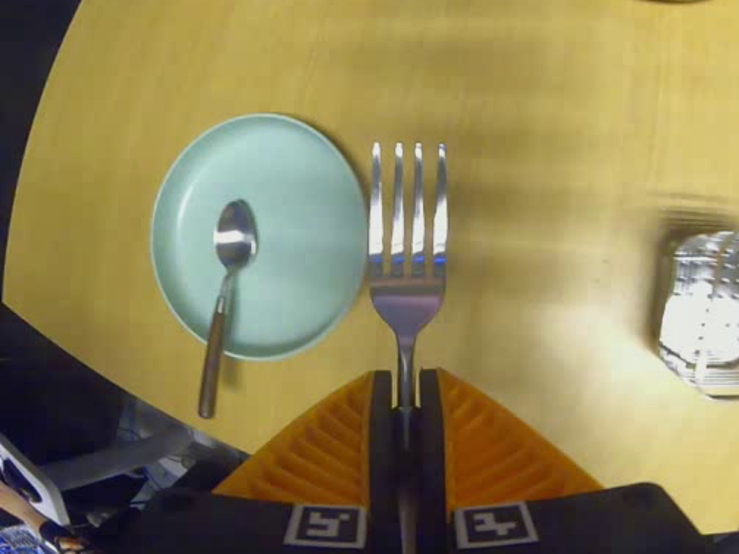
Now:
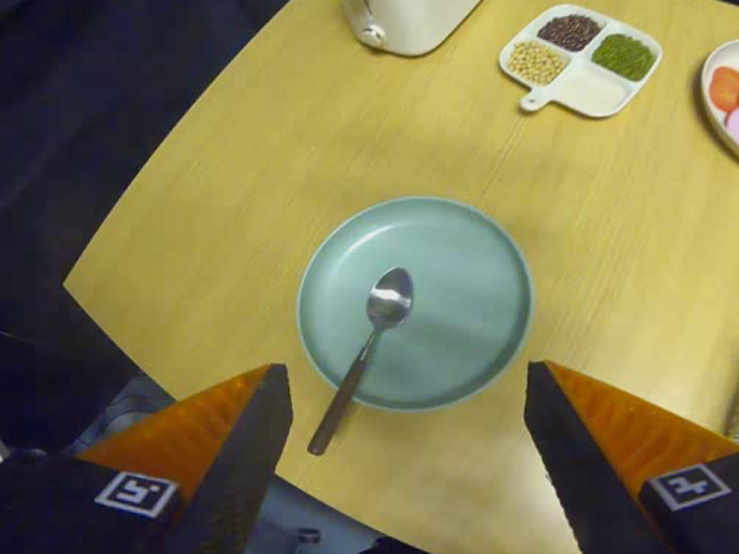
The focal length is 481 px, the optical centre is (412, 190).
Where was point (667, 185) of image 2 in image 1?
[515, 33]
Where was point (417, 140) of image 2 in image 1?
[233, 54]
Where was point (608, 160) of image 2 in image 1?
[438, 20]
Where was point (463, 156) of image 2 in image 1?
[279, 58]
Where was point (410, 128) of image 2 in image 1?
[225, 44]
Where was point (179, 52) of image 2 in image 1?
[40, 35]
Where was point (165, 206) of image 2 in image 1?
[46, 196]
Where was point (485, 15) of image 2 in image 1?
out of view
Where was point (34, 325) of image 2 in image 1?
[21, 340]
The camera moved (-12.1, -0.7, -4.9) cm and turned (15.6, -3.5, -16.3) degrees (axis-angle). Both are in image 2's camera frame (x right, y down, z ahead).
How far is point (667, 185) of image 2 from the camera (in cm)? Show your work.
Same point in image 1: (515, 33)
Lens distortion: too large to triangulate
Depth by eye ≈ 41.9 cm
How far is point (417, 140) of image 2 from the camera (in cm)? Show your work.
Same point in image 1: (233, 54)
Lens distortion: too large to triangulate
Depth by eye ≈ 52.1 cm
